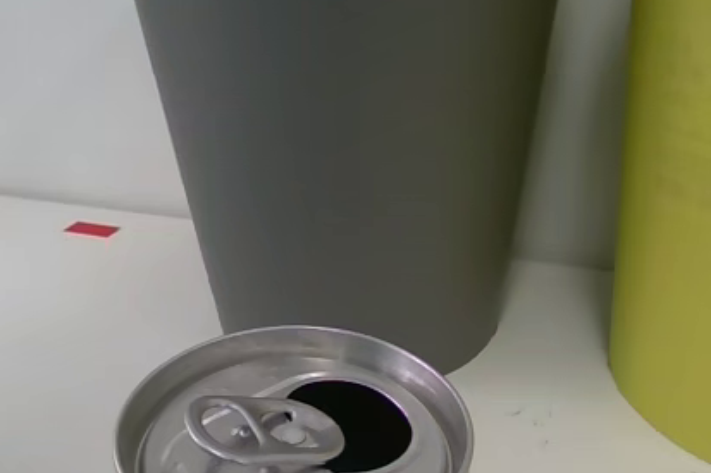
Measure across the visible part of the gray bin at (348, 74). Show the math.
Real span ≈ 17.0 cm
Edge pixels: (140, 17), (537, 92)
Apparent span = √((537 − 140)² + (92 − 17)²) = 404 px
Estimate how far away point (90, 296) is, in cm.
43.4
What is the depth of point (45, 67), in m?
0.53
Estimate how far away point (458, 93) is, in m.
0.26
